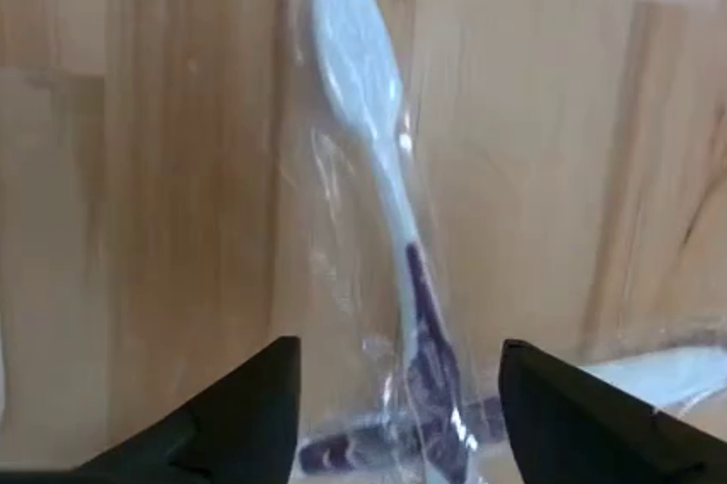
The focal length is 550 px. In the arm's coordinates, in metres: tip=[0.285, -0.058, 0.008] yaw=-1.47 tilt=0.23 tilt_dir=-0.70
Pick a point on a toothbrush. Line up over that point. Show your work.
Toothbrush: at (359, 69)
Where the gripper would land: (382, 331)
Gap right in the image ≈ -0.006 m
Gap up in the image ≈ 0.056 m
Image right, in the arm's axes = (cos(yaw), sin(yaw)) = (cos(-1.47), sin(-1.47)) = (0.101, -0.995)
Image up, in the arm's axes = (-sin(yaw), cos(yaw)) = (0.995, 0.101)
Move = gap right * image right + gap up * image up = -0.006 * (0.101, -0.995) + 0.056 * (0.995, 0.101) = (0.055, 0.012) m
Goal = tip + move = (0.285, -0.058) + (0.055, 0.012) = (0.340, -0.046) m
Length of the move = sqrt(0.055^2 + 0.012^2) = 0.056 m
Already lined up (within 0.02 m)? 0.056 >= 0.02, so no
